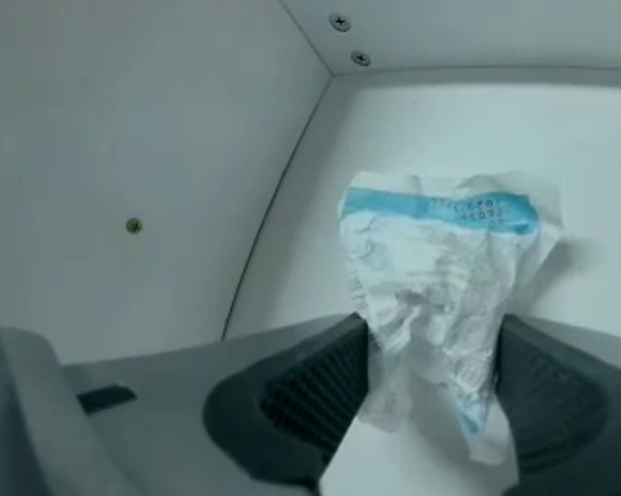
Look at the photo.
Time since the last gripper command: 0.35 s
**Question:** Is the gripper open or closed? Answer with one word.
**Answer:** Open

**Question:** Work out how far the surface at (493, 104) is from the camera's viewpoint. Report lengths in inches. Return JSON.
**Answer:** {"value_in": 4.8}

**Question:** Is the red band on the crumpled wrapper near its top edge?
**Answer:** The band is blue, not red.

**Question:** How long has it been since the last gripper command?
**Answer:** It has been 0.35 s since the last gripper command.

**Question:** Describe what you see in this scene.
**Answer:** A crumpled, mostly white wrapper with some printing on it is near the dark jaws of a gripper. Around it are plain white panels that meet at a corner, with a few screws in them.

